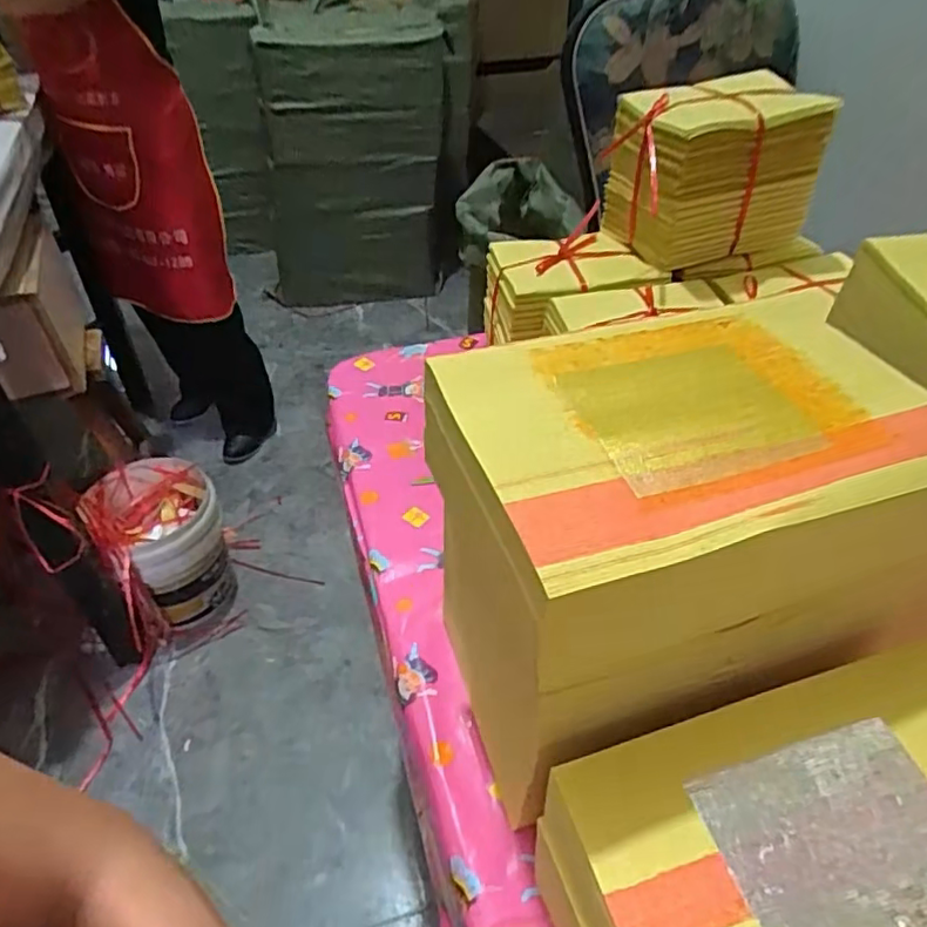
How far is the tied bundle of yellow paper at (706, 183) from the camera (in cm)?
66.1
